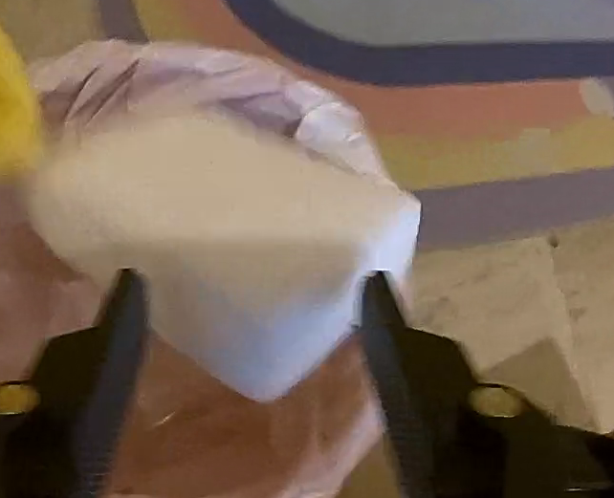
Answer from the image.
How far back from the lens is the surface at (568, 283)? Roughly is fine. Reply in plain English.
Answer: 0.58 meters.
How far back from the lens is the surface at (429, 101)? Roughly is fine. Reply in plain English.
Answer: 0.66 meters.
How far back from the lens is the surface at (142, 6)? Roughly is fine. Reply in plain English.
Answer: 0.70 meters.
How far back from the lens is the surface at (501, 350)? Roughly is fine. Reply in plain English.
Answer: 0.55 meters.
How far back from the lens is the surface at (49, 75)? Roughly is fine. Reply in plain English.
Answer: 0.30 meters.
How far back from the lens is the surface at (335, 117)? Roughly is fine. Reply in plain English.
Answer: 0.30 meters.
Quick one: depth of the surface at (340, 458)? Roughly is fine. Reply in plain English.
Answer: That's 0.24 meters.
